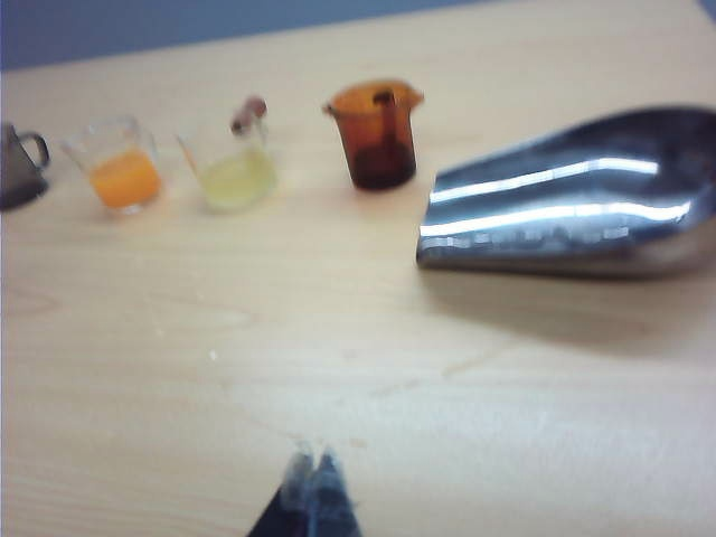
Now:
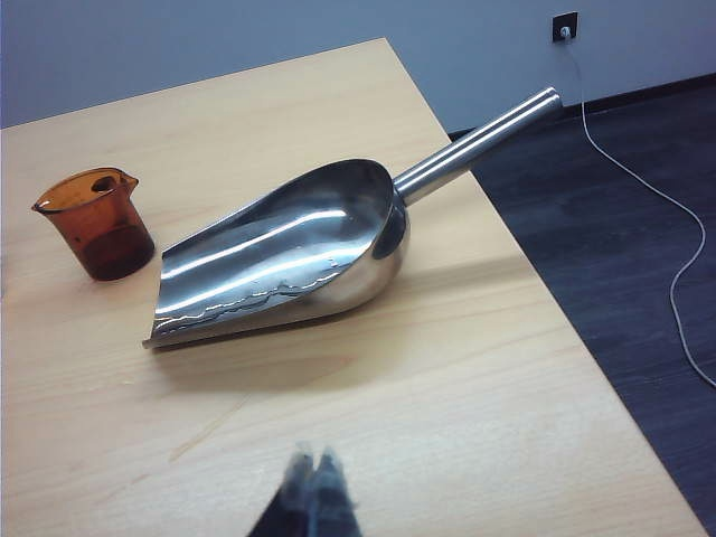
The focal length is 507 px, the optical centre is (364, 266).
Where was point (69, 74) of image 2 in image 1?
out of view
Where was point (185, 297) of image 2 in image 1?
[452, 222]
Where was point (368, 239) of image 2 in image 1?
[683, 202]
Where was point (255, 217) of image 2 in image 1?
[541, 154]
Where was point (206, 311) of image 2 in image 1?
[474, 242]
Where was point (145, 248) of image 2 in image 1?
[407, 167]
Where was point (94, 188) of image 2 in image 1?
[374, 101]
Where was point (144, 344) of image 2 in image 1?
[413, 258]
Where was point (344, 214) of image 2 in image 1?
[656, 168]
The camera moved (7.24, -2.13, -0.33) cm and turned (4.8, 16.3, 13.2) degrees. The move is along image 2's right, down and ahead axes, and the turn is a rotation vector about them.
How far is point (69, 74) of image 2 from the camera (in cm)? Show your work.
In image 1: out of view, so can't triangulate
Depth by eye ≈ 157.5 cm
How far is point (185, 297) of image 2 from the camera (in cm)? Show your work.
In image 1: (452, 222)
Lens distortion: small
With the camera's turn undone = (452, 222) rotated by (-4.8, -16.3, -13.2) degrees = (300, 262)
Disparity in x = 300 - 185 = 115 px
Pixels from centre = 300 - 364 = -64 px
Depth = (focal length × move right - pixels from centre × move ahead) / disparity = (507 × 7.24 - (-64) × (-0.33)) / 115 = (3670.68 - 21.12) / 115 = 3649.56 / 115 = 31.7 cm
